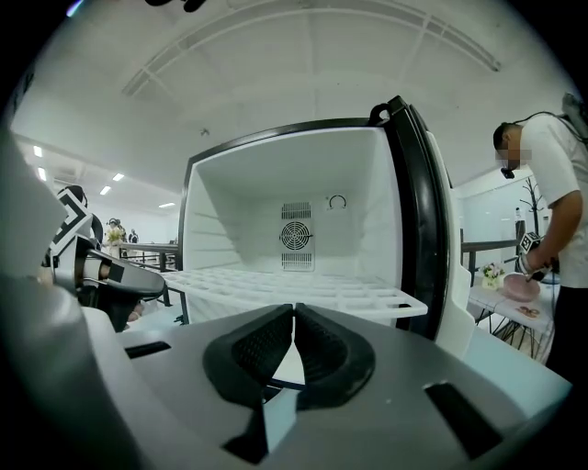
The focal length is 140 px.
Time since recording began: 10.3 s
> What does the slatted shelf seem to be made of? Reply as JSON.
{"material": "plastic"}
> I want to know how far pixel (223,254) is from the camera. No need to be exact.
34 cm
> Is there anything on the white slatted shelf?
No, the white slatted shelf is empty.
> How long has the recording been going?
10.3 seconds
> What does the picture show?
A wide-angle view from a gripper facing an open, empty white fridge in a bright room, with a person in a white shirt standing at a table on the right.
> Estimate the camera's range to pixel (262,251). No need to be exact.
42 cm
